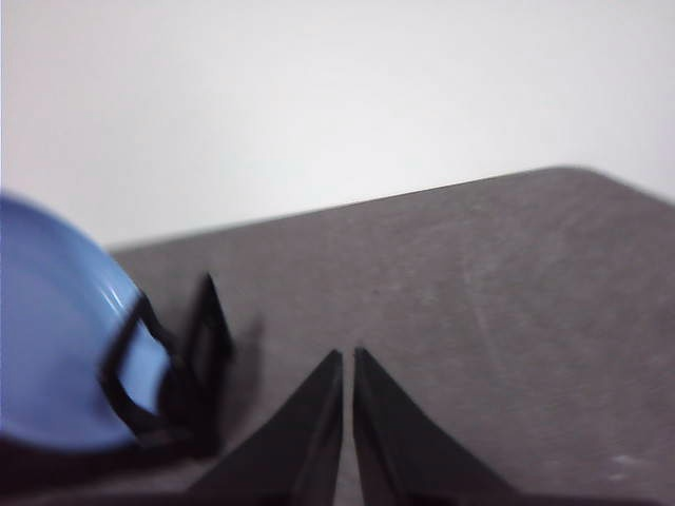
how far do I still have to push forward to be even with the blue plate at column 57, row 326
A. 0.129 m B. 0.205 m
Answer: B
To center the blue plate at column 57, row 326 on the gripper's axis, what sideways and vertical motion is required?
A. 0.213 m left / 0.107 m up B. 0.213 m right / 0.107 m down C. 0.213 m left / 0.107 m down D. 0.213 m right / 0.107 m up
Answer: C
